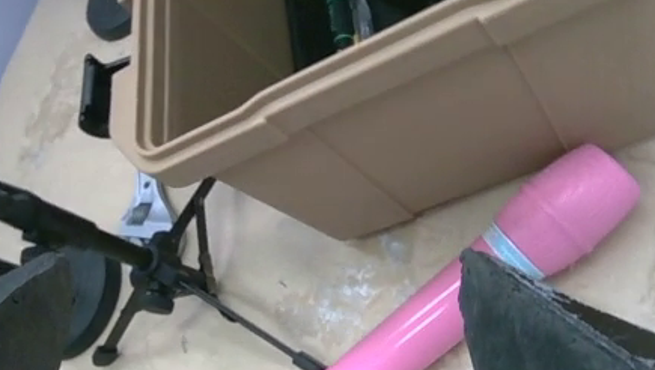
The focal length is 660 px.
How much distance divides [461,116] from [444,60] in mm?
56

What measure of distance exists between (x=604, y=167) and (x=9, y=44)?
2.508ft

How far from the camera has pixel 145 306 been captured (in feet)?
1.33

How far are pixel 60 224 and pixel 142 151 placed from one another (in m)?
0.10

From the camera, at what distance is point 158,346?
1.534 ft

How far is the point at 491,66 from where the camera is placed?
260 mm

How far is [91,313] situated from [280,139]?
0.31m

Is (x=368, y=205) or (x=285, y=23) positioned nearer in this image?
(x=368, y=205)

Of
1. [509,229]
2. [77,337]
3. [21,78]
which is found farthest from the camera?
[21,78]

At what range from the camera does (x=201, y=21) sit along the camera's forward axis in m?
0.36

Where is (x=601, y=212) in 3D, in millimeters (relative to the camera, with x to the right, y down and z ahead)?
(128, 13, 320)

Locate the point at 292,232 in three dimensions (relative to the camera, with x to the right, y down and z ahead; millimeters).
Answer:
(-25, 32, 445)

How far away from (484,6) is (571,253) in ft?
0.50

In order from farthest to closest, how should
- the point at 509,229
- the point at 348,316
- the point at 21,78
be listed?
the point at 21,78, the point at 348,316, the point at 509,229

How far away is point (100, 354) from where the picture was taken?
1.551ft

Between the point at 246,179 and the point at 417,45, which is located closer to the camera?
the point at 417,45

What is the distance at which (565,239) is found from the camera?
32.2 cm

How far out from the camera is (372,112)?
0.28 metres

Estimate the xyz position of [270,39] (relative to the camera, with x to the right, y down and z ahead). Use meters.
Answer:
(-0.038, -0.094, 0.423)

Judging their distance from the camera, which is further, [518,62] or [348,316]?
[348,316]

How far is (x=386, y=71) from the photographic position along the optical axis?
0.24 meters

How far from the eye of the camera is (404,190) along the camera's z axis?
35.6 cm
